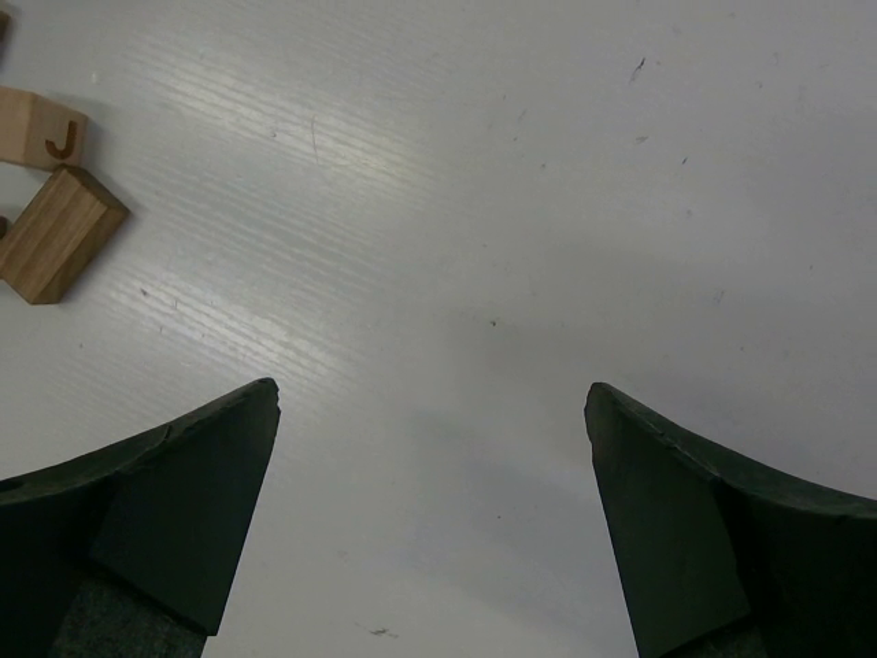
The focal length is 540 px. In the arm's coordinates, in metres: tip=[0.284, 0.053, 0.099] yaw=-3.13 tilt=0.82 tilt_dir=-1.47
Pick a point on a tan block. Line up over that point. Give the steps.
Tan block: pixel (55, 233)
Where the gripper would land: (459, 355)
Gap right in the image ≈ -0.178 m
Gap up in the image ≈ 0.055 m
Image right, in the arm's axes = (cos(yaw), sin(yaw)) = (cos(-3.13), sin(-3.13)) = (-1.000, -0.012)
Image up, in the arm's axes = (-sin(yaw), cos(yaw)) = (0.012, -1.000)
Move = gap right × image right + gap up × image up = -0.178 × (-1.000, -0.012) + 0.055 × (0.012, -1.000) = (0.179, -0.053) m
New position = tip + move = (0.284, 0.053) + (0.179, -0.053) = (0.463, 0.000) m
Distance to move = √(0.179² + (-0.053)²) = 0.187 m
Lined up before the move (within 0.02 m)? 0.187 ≥ 0.02, so no
